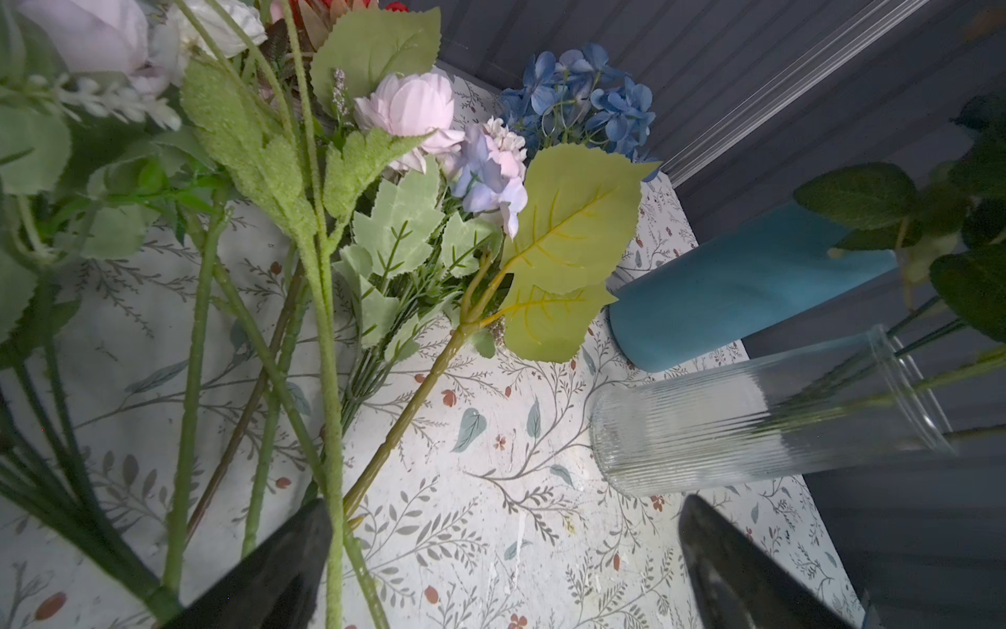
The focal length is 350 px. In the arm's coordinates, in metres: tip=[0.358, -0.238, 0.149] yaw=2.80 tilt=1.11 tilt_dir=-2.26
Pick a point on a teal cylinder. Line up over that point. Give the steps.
Teal cylinder: pixel (751, 283)
Spot straight below the gripper: (359, 530)
Error right in the image ≈ 0.240 m
Error up in the image ≈ 0.160 m
Image right, in the arm's axes = (cos(yaw), sin(yaw)) = (cos(2.80), sin(2.80)) = (-0.942, 0.335)
Image up, in the arm's axes = (-sin(yaw), cos(yaw)) = (-0.335, -0.942)
Move = error right * image right + error up * image up = 0.240 * (-0.942, 0.335) + 0.160 * (-0.335, -0.942) = (-0.280, -0.070) m
Target = tip + move = (0.358, -0.238) + (-0.280, -0.070) = (0.078, -0.308) m
Length of the move = sqrt((-0.280)^2 + (-0.070)^2) = 0.289 m
Lined up before the move (within 0.02 m)? 0.289 >= 0.02, so no
